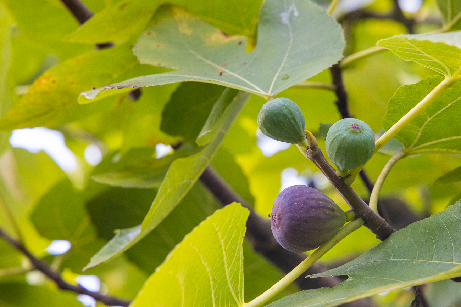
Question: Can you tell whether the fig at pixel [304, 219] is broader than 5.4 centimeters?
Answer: No.

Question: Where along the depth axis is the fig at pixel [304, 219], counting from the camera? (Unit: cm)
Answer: Approx. 33.7 centimeters.

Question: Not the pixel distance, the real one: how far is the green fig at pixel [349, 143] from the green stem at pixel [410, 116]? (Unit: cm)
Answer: Approx. 4.6 centimeters.

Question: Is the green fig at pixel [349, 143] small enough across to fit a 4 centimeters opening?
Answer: Yes.

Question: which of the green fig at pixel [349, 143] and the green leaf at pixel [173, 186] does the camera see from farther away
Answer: The green leaf.

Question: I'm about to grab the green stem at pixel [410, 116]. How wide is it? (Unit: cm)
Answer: Approx. 0.5 centimeters.

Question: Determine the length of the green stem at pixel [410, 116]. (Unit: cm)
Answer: Approx. 9.2 centimeters.

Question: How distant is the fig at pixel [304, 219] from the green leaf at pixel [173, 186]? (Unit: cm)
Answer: Approx. 10.8 centimeters.

